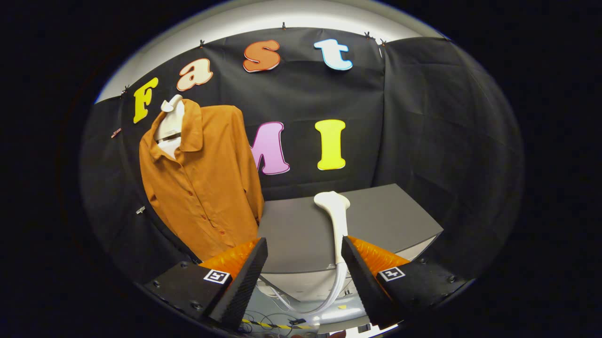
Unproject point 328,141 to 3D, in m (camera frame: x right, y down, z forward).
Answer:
(0.124, -0.210, 0.796)

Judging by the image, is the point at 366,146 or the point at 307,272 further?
the point at 366,146

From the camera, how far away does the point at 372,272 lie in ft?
0.245

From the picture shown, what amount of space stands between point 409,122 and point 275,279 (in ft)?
3.173

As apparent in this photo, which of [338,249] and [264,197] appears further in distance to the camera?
[264,197]

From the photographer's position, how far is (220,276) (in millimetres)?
61

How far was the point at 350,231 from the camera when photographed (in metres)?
0.368

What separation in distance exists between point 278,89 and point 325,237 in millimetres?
724

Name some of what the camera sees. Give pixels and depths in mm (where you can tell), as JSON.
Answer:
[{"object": "white mannequin torso", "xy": [171, 124]}, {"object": "white plastic garment steamer", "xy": [334, 220], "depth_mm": 370}, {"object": "white hose", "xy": [338, 282]}, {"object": "rust-orange button-up collared shirt", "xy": [202, 178], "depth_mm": 339}]

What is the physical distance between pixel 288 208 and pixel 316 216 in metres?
0.102

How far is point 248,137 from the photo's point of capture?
0.715 metres

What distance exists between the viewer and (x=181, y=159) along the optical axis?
0.303 m

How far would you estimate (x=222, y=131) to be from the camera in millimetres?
311

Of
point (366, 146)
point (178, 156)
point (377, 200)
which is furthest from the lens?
point (366, 146)

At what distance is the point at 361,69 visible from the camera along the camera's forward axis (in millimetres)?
601

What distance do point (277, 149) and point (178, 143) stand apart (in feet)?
1.716

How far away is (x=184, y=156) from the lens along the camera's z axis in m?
0.302

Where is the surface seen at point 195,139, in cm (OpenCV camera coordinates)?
(-26.0, -9.7, 29.0)
